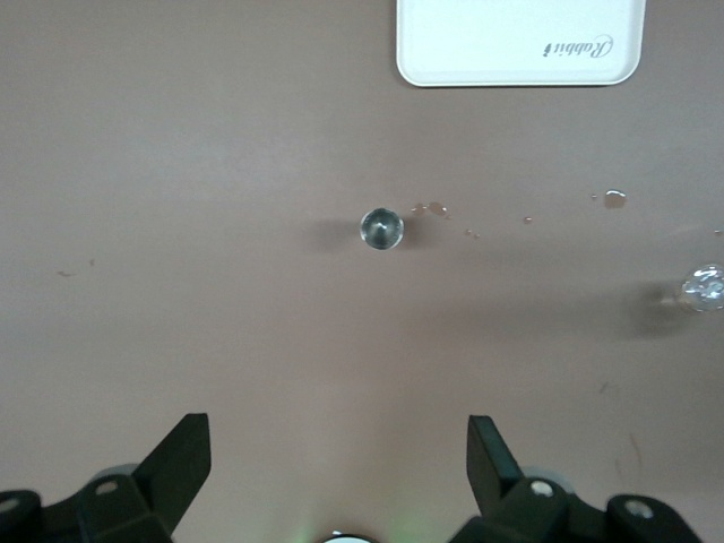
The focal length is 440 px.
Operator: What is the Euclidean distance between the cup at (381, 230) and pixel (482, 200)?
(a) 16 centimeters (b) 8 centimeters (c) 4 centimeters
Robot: a
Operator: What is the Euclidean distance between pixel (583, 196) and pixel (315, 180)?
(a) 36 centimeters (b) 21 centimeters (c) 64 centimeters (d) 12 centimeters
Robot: a
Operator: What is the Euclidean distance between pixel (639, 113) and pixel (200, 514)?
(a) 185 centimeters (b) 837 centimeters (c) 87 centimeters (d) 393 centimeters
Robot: c
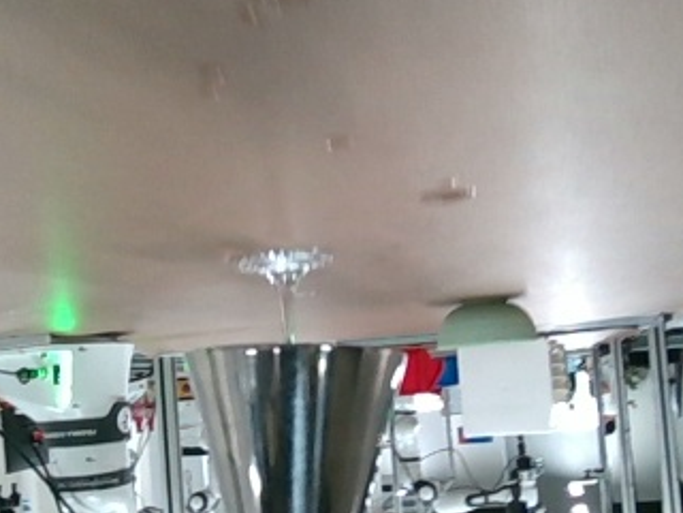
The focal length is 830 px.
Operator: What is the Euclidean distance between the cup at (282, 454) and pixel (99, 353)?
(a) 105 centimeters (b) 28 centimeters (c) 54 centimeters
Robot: a
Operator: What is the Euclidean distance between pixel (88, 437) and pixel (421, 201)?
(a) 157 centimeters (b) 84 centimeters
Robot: b
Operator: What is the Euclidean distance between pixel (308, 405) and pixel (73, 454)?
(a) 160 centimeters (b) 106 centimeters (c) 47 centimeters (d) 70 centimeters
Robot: b
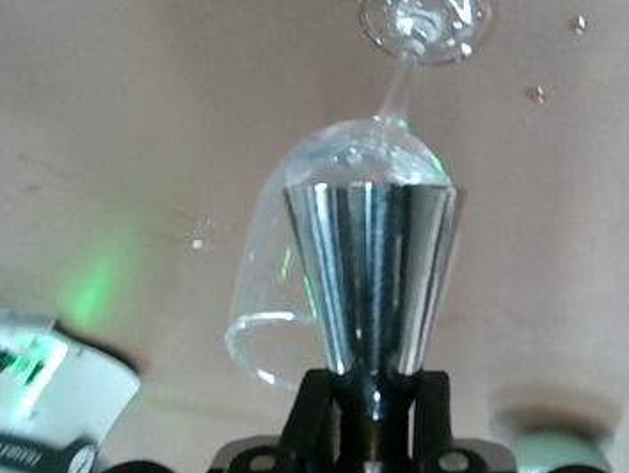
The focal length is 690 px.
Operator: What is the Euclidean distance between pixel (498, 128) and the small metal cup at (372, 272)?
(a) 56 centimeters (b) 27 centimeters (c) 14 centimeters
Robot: b
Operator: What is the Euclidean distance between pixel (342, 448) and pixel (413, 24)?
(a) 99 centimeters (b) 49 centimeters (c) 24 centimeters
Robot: c
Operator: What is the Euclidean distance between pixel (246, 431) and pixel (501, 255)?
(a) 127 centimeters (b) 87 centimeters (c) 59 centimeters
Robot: c
